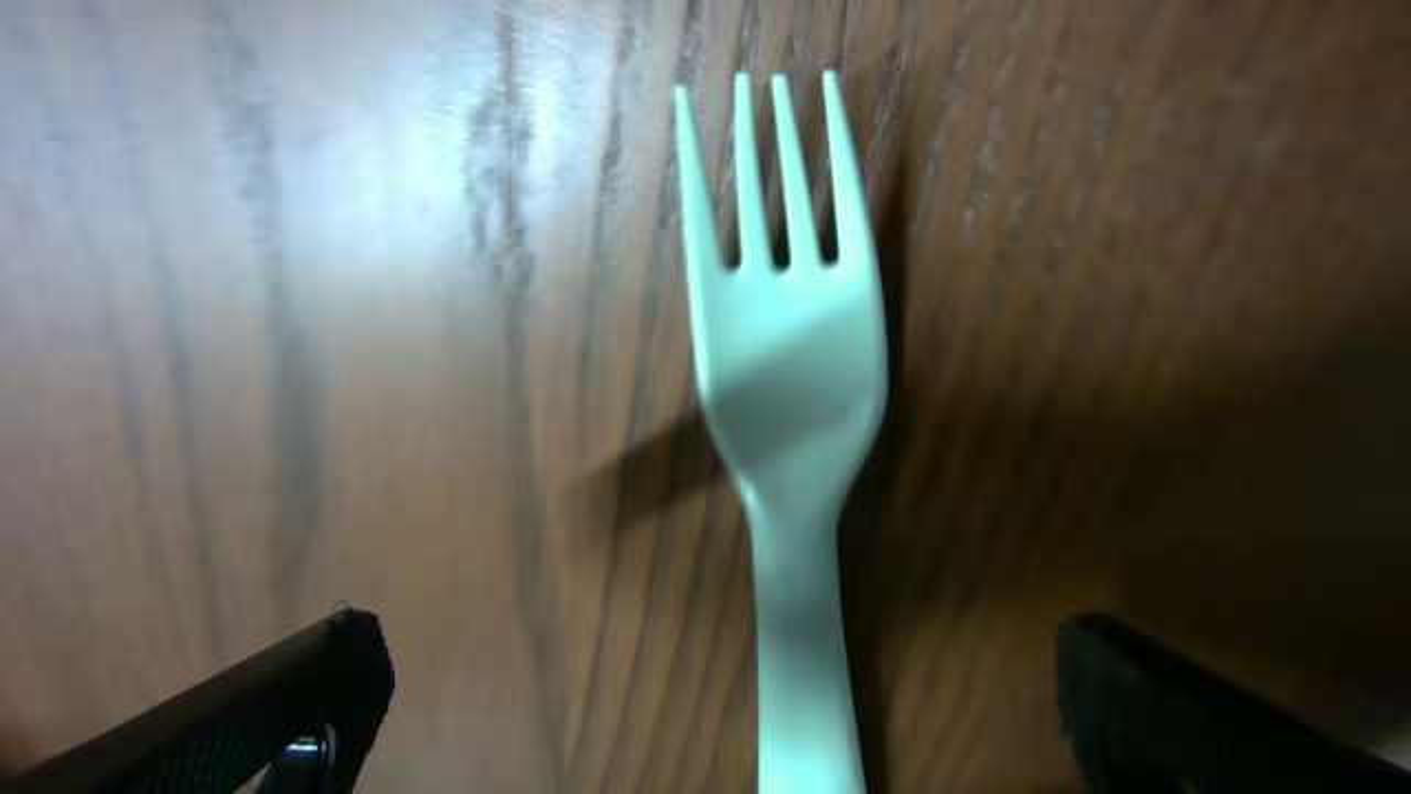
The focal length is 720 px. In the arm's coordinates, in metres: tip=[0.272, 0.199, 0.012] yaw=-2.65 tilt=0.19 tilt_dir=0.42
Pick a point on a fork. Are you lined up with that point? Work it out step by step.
Fork: pixel (785, 320)
Spot straight below the gripper: (733, 545)
Gap right in the image ≈ 0.006 m
Gap up in the image ≈ 0.041 m
Image right, in the arm's axes = (cos(yaw), sin(yaw)) = (cos(-2.65), sin(-2.65)) = (-0.882, -0.472)
Image up, in the arm's axes = (-sin(yaw), cos(yaw)) = (0.472, -0.882)
Move = gap right × image right + gap up × image up = 0.006 × (-0.882, -0.472) + 0.041 × (0.472, -0.882) = (0.014, -0.039) m
Goal = tip + move = (0.272, 0.199) + (0.014, -0.039) = (0.286, 0.160) m
Distance to move = √(0.014² + (-0.039)²) = 0.041 m
Lined up (within 0.02 m)? 0.041 ≥ 0.02, so no
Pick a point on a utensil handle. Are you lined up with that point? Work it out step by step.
Utensil handle: pixel (810, 759)
Spot straight below the gripper: (733, 545)
Gap right in the image ≈ 0.015 m
Gap up in the image ≈ -0.035 m
Image right, in the arm's axes = (cos(yaw), sin(yaw)) = (cos(-2.65), sin(-2.65)) = (-0.882, -0.472)
Image up, in the arm's axes = (-sin(yaw), cos(yaw)) = (0.472, -0.882)
Move = gap right × image right + gap up × image up = 0.015 × (-0.882, -0.472) + (-0.035) × (0.472, -0.882) = (-0.030, 0.024) m
Goal = tip + move = (0.272, 0.199) + (-0.030, 0.024) = (0.242, 0.223) m
Distance to move = √((-0.030)² + 0.024²) = 0.038 m
Lined up (within 0.02 m)? 0.038 ≥ 0.02, so no
